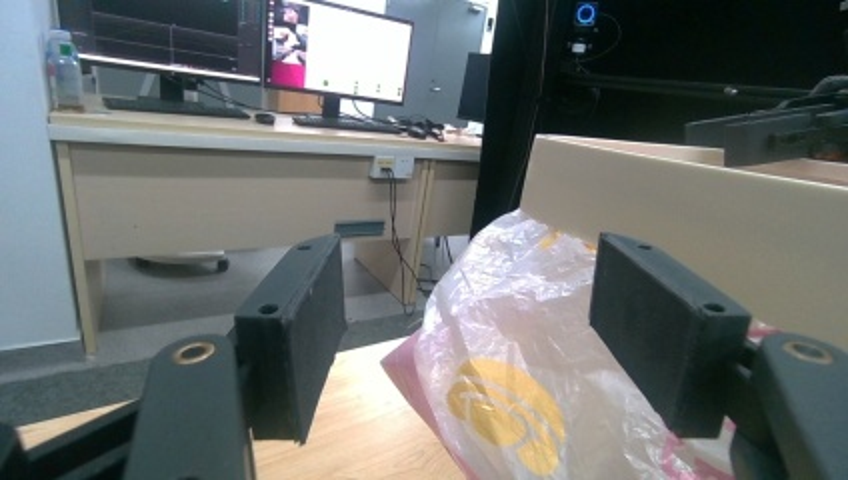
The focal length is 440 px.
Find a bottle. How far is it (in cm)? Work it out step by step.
Location: (63, 61)
Edges: (60, 30), (67, 109)
Size in pixels = √((67 - 60)² + (109 - 30)²) = 79 px
Physical size ≈ 19.5 cm
Depth = focal length × physical size / size in pixels = 440 × 19.5 / 79 = 108.6 cm
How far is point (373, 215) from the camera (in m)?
1.67
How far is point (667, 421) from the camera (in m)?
0.07
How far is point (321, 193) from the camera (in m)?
1.53
